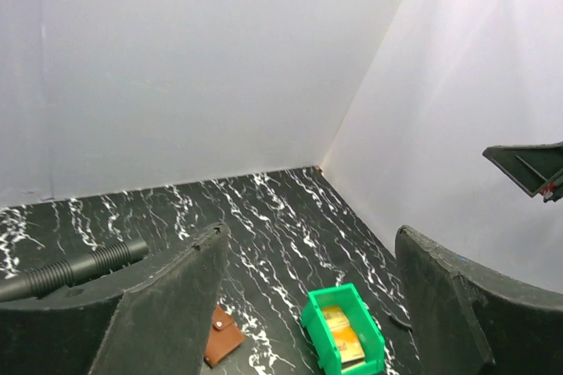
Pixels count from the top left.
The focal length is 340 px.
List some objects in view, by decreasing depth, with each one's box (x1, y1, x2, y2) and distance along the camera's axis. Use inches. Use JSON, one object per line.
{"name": "green plastic box", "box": [301, 284, 385, 375], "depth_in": 29.9}
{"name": "yellow packet", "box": [321, 306, 350, 331], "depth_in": 29.6}
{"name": "yellow packet", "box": [332, 325, 364, 363], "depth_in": 28.1}
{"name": "brown leather pouch", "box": [204, 305, 245, 366], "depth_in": 24.8}

